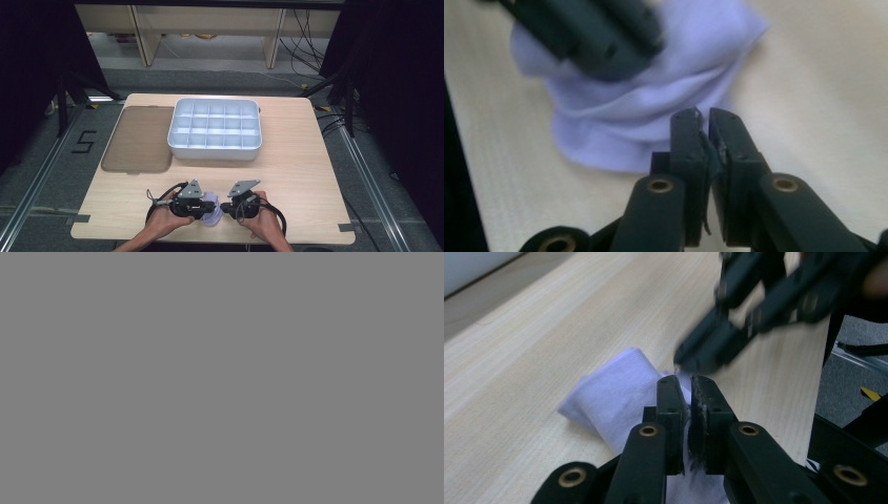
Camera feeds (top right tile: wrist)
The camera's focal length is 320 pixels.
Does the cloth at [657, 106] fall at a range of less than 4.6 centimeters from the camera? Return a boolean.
false
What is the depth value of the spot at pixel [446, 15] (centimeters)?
17.4 centimeters
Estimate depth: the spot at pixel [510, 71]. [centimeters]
15.3 centimeters
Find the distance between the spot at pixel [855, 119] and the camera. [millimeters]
119 millimeters
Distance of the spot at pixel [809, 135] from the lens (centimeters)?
12.0 centimeters
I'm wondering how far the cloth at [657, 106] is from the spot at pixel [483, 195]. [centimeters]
8.5 centimeters
